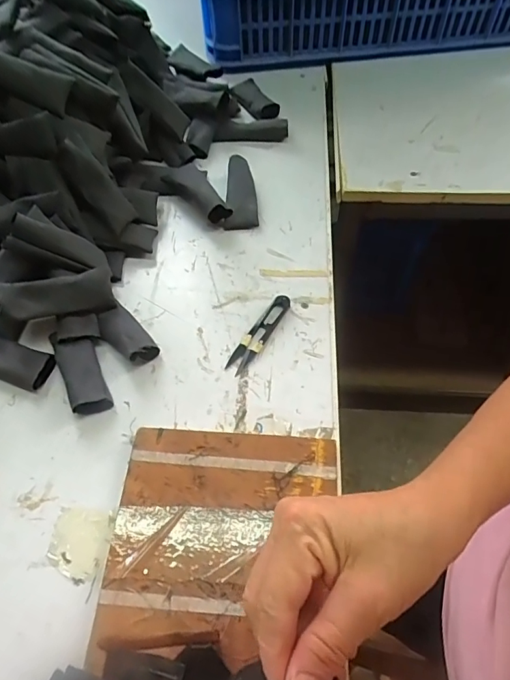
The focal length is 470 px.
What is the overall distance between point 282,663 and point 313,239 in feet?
1.465

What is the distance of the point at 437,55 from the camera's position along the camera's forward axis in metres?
0.736

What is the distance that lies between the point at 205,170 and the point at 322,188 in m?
0.158

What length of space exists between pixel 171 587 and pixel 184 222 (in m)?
0.403

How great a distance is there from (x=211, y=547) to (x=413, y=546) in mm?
199

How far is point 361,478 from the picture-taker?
114.9 centimetres

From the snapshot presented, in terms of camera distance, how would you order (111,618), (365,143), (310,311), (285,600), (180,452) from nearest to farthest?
1. (285,600)
2. (111,618)
3. (180,452)
4. (310,311)
5. (365,143)

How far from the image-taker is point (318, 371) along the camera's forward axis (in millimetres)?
462

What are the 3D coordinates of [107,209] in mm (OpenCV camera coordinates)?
(-165, -145, 524)

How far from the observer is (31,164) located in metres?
0.506

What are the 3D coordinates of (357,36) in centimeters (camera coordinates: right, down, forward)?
(15.9, -46.8, 72.5)

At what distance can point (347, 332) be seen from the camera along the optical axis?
3.376 feet

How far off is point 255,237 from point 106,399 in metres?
0.259

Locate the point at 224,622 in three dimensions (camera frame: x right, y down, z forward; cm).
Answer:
(-2.2, 20.4, 33.8)

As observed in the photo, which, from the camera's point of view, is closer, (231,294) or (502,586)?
(502,586)

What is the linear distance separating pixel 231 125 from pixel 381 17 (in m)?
0.288

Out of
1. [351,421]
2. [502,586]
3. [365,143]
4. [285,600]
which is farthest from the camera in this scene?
[351,421]

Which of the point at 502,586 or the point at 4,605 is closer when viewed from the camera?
the point at 502,586

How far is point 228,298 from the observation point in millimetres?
511

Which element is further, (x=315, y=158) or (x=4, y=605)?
(x=315, y=158)

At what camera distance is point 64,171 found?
0.506 m

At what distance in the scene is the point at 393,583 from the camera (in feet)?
0.653

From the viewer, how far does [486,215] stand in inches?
24.78
